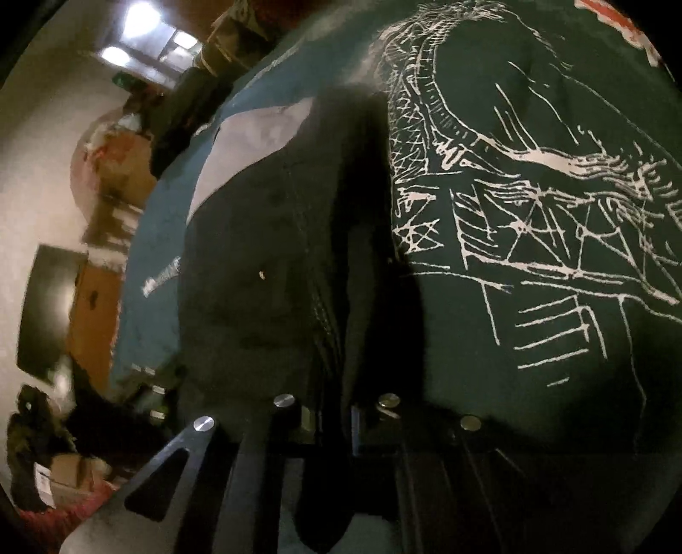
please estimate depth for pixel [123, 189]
120.2 cm
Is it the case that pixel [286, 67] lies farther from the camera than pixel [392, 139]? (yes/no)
yes
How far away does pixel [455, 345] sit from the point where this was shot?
9.7 cm
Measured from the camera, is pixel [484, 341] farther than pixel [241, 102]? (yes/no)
no
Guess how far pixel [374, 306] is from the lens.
11.0 cm
